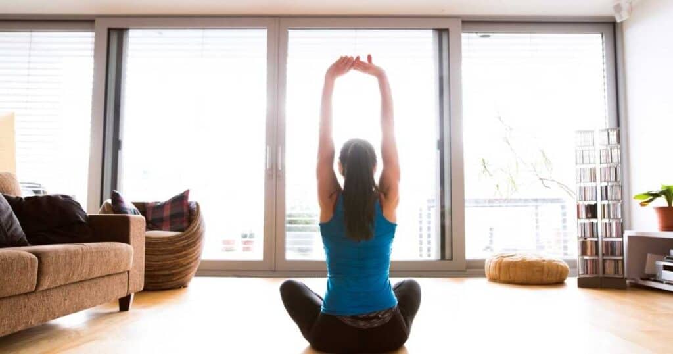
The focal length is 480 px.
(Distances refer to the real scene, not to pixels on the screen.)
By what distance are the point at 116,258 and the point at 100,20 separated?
3169 mm

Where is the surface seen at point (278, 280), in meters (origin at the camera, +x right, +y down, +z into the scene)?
(-0.52, 0.93, 4.36)

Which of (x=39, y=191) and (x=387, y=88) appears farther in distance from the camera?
(x=39, y=191)

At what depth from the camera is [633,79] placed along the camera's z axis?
4684 millimetres

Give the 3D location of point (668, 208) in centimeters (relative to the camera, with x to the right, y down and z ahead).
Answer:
(259, 25, 378)

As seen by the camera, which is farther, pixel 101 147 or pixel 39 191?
pixel 101 147

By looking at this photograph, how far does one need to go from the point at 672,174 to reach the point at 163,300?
4.19 m

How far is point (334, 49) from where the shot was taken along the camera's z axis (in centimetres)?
498

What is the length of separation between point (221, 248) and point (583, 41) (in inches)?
168

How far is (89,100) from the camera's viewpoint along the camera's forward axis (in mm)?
4969

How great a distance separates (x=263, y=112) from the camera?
4.90m

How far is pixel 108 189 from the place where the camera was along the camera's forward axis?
479 centimetres

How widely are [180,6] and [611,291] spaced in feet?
14.9

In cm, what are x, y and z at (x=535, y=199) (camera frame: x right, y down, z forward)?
(202, 22, 491)

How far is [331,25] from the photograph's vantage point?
16.0ft

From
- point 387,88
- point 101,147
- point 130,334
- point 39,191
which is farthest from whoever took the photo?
point 101,147

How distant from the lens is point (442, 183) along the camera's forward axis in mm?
4832

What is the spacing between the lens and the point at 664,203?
4152mm

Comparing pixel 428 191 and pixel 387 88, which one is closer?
pixel 387 88

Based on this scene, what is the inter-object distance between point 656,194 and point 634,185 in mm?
928

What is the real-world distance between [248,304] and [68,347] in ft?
4.09

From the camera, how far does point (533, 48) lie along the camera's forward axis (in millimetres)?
5039

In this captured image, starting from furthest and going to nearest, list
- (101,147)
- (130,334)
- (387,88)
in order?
1. (101,147)
2. (130,334)
3. (387,88)
